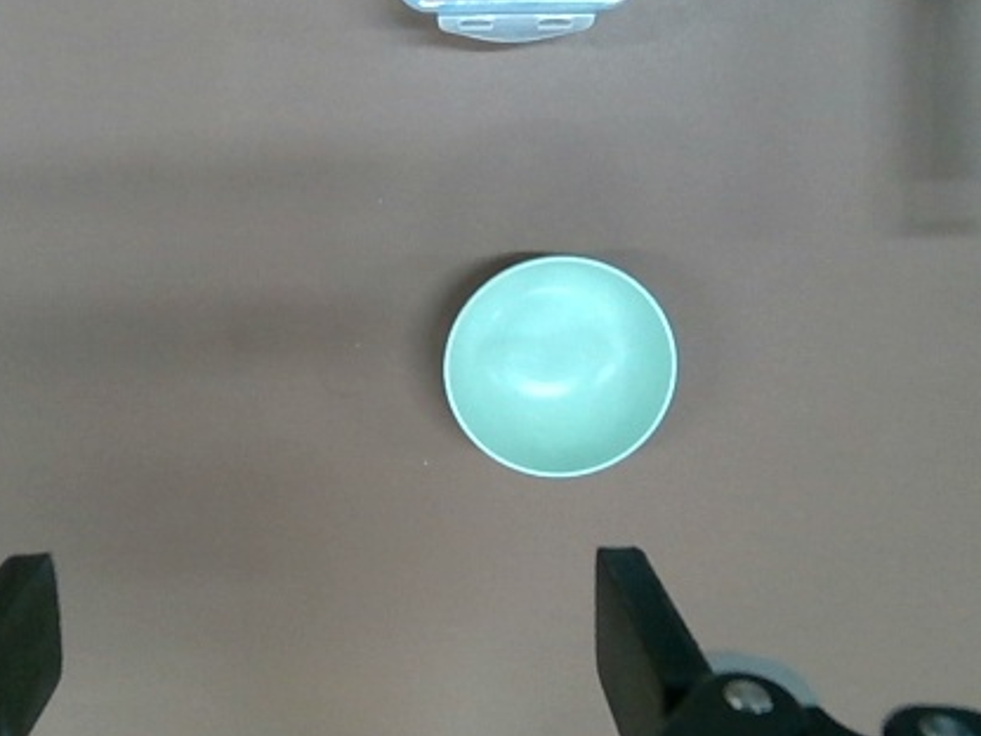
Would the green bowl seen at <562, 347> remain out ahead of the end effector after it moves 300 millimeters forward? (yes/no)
Yes
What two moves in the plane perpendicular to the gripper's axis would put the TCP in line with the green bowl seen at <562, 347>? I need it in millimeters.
Right 125 millimeters, down 60 millimeters
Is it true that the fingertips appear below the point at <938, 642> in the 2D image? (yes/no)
No
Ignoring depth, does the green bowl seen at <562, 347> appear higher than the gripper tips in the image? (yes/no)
Yes
